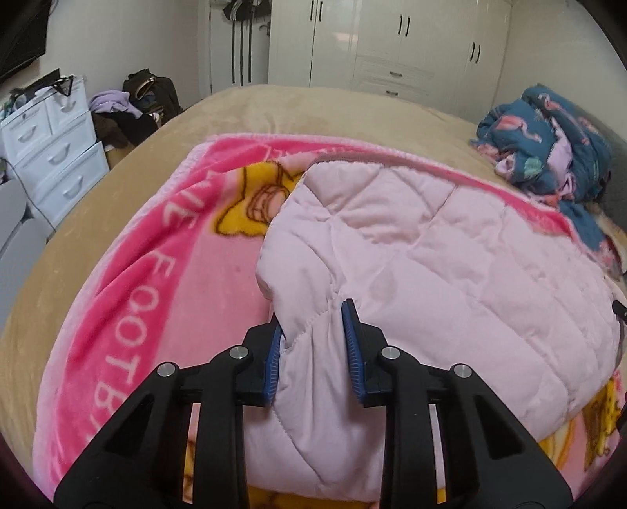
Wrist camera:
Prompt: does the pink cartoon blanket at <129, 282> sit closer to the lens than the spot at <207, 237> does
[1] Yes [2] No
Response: 1

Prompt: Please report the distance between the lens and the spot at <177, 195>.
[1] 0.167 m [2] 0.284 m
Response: 2

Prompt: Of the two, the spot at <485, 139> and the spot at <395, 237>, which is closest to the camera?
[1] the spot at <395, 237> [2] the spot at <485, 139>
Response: 1

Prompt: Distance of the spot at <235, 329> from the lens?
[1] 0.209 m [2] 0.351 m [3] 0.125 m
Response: 1

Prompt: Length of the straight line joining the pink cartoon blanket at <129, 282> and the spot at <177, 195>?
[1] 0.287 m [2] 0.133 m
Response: 2

